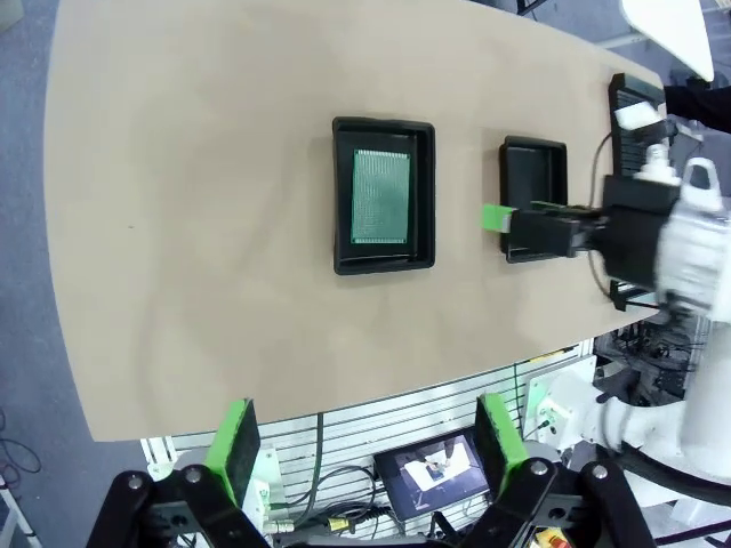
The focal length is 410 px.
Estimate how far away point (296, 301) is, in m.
0.511
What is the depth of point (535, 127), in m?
0.601
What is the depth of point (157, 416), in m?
0.468
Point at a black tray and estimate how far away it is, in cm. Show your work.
Position in the image: (407, 214)
Opposite edges: (383, 120), (383, 271)
Size in the image = 271 - 120 = 151 px
Physical size ≈ 18.8 cm
Distance from the camera = focal length * physical size / size in the image = 410 * 18.8 / 151 = 51.0 cm
